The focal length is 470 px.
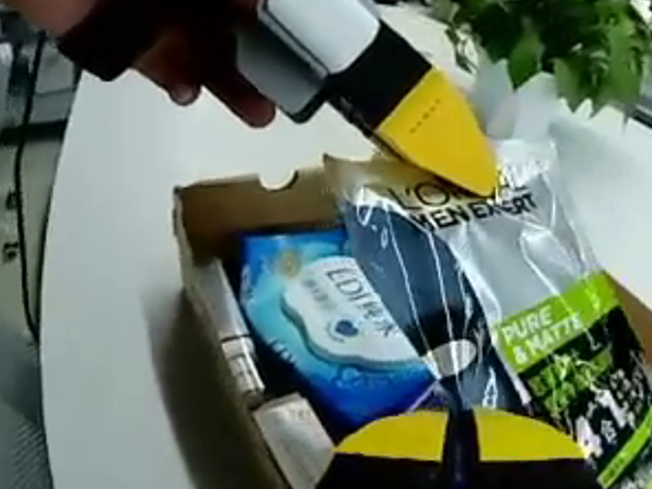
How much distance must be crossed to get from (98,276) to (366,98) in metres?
0.301

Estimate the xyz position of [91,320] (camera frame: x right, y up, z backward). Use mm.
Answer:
(-175, -58, -309)

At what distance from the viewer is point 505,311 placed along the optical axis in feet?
0.435

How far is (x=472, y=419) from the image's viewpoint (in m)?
0.100

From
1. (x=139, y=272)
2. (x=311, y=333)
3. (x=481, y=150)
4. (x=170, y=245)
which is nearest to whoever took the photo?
(x=481, y=150)

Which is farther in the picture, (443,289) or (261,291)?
(261,291)

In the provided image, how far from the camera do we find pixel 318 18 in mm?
116

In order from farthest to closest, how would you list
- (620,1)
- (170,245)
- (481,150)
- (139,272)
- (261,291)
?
(620,1)
(170,245)
(139,272)
(261,291)
(481,150)

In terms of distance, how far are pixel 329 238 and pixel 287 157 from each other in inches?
8.07

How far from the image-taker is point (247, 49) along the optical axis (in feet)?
0.449

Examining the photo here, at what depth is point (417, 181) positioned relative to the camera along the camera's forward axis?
14.1 centimetres

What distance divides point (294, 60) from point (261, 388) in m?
0.193

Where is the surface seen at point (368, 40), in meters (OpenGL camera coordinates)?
(0.010, 0.056, -0.120)

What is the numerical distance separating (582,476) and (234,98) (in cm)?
16.3

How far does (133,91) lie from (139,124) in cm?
12.6

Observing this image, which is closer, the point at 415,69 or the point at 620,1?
the point at 415,69

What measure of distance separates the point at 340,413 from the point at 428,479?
164mm

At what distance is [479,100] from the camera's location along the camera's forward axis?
69.0cm

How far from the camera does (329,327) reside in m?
0.287

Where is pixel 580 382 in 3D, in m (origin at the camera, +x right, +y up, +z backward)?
(0.078, -0.047, -0.128)

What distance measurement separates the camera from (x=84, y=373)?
27.4 centimetres

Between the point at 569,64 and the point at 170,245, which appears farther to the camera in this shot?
the point at 569,64

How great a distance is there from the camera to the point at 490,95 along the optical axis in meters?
0.655
